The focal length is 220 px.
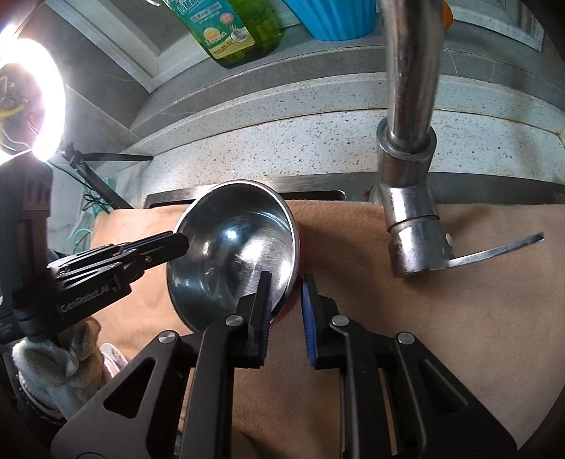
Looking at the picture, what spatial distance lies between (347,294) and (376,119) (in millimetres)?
201

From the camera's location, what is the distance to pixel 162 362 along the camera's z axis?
0.167 ft

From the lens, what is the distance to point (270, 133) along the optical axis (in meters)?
0.274

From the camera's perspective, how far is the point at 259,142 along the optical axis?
27.7cm

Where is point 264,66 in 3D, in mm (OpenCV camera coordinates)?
(-23, -183, 204)

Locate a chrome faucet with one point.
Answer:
(409, 141)

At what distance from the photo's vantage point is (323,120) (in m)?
0.248

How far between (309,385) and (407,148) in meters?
0.174

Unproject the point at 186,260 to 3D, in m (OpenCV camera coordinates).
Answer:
(-0.079, 0.030, 0.163)

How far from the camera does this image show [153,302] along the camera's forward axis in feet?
0.723

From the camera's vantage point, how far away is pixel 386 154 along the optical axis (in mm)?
105

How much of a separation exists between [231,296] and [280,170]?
0.155 metres

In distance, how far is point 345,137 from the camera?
22.9cm

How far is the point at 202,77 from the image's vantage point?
0.840 feet

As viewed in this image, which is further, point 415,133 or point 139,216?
point 139,216

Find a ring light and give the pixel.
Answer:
(38, 105)

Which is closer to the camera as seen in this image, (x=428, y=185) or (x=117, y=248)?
(x=428, y=185)

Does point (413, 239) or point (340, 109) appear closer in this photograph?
point (413, 239)

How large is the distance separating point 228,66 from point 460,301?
0.347 metres
